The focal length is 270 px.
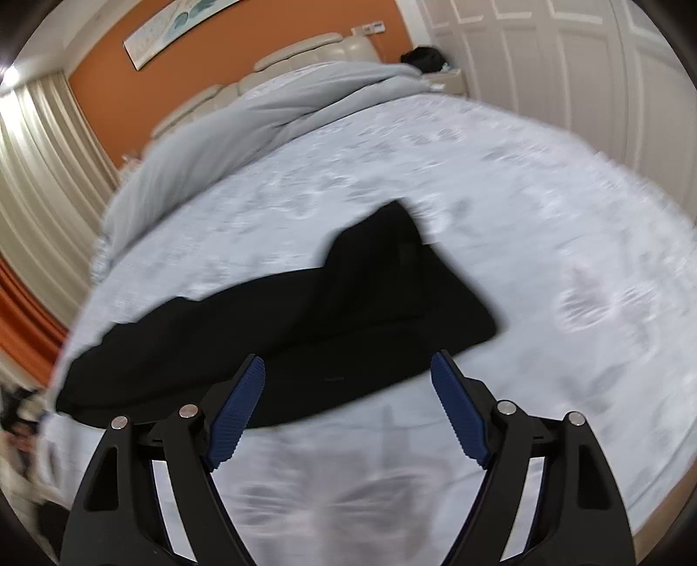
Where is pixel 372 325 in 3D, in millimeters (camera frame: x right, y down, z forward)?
(23, 38, 238)

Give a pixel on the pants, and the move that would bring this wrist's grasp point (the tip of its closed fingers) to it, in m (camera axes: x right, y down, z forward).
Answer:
[305,322], offset (-0.041, 0.002, 0.130)

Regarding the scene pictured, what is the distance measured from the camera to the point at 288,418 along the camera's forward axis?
20.4cm

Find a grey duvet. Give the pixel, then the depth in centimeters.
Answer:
(261, 121), 80.7 centimeters

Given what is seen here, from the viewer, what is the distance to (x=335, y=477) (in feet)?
0.526

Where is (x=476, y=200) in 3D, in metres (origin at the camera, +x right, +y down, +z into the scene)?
(0.167, -0.106, 0.305)

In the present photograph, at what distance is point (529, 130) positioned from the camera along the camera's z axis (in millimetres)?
401

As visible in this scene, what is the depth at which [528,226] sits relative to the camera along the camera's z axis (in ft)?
0.815

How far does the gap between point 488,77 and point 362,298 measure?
68.32 inches

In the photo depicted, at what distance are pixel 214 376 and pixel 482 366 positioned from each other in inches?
10.29

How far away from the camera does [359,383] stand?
20.6 centimetres

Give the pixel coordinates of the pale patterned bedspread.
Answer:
[545, 217]

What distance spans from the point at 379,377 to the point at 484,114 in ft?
2.234

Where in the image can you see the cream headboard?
(305, 47)

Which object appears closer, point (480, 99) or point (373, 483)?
point (373, 483)

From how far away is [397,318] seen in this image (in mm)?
232

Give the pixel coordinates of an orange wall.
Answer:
(99, 74)

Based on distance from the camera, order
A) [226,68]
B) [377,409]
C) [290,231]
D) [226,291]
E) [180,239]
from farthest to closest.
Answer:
[226,68] → [180,239] → [290,231] → [226,291] → [377,409]

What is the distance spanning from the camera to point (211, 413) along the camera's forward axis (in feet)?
0.223

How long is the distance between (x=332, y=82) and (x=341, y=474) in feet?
3.830

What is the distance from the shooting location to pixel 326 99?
870mm

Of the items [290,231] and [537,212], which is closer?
[537,212]
